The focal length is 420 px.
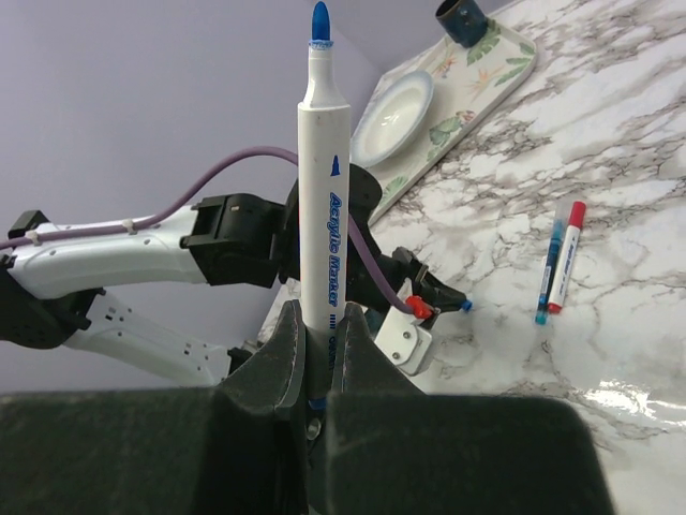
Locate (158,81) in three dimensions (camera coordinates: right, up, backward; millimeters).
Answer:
(-361, 343, -802)

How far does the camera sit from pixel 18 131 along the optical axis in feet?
2.27

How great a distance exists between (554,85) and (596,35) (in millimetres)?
76

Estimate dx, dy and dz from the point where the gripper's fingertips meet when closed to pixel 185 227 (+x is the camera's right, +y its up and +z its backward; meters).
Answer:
(-0.141, 0.049, -0.238)

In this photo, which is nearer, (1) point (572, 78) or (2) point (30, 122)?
(1) point (572, 78)

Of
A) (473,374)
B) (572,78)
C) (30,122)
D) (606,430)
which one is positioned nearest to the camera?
(606,430)

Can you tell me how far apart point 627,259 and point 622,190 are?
7.9 cm

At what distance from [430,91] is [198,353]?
55.2 cm

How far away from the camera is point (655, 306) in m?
0.34

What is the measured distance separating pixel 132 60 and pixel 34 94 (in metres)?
0.17

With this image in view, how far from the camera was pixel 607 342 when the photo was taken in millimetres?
359

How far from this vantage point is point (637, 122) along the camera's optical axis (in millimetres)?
435

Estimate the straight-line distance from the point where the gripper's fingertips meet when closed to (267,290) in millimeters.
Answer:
809

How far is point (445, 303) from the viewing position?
43.7 centimetres

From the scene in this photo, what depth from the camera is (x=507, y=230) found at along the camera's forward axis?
0.50 m

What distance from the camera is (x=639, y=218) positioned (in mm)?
388

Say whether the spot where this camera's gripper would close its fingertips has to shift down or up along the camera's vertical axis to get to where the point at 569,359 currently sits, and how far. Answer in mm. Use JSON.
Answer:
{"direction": "down", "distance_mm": 71}

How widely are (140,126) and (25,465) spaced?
88.3cm

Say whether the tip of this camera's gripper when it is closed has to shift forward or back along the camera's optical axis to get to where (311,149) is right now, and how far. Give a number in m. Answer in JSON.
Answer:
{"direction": "back", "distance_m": 0.056}

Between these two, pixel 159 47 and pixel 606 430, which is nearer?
pixel 606 430

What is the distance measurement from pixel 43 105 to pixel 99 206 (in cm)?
18.5

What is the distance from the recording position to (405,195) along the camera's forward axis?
0.71 m

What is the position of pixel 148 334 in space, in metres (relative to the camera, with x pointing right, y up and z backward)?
(-0.242, -0.091, -0.513)

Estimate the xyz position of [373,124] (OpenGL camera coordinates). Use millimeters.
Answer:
(56, 272, -850)

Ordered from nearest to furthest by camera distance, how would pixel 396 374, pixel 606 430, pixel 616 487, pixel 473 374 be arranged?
pixel 396 374, pixel 616 487, pixel 606 430, pixel 473 374

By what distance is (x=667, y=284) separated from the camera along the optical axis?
0.34 m

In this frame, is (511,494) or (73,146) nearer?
(511,494)
